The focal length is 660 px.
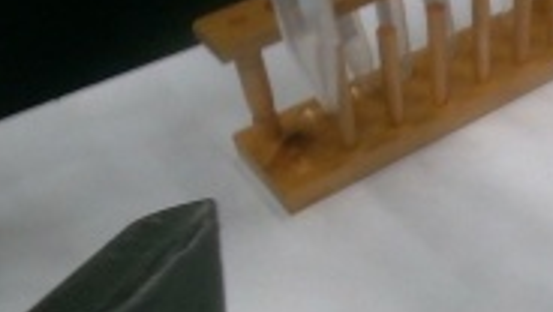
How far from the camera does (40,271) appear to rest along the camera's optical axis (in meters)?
0.350

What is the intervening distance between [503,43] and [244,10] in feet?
0.532

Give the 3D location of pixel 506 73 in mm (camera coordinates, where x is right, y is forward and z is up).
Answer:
(134, 369, 49)

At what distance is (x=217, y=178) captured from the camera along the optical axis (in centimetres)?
37.7

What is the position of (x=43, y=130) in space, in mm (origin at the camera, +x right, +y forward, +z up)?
(-144, 458, 15)

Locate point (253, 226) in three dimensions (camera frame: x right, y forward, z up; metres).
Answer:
(-0.010, 0.340, -0.036)

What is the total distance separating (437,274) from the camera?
28.5 cm

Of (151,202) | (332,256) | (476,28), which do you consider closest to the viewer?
(332,256)

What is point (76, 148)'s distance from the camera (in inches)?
17.01

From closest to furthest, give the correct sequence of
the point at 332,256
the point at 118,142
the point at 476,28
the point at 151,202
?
the point at 332,256 < the point at 476,28 < the point at 151,202 < the point at 118,142

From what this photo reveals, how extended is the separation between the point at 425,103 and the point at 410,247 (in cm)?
9.8

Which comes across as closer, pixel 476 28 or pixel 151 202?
pixel 476 28

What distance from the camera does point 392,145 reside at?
0.345m

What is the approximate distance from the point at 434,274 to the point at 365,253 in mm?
36

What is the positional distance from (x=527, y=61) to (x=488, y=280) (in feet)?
0.516

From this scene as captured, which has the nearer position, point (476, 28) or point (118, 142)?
point (476, 28)

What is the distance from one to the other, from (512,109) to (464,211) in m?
0.089

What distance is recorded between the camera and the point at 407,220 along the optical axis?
31.7 centimetres

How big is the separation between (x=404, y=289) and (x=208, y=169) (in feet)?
0.483

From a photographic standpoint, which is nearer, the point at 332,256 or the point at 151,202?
the point at 332,256

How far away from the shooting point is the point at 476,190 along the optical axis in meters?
0.321

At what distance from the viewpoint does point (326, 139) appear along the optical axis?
14.14 inches

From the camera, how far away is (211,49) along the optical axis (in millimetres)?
327
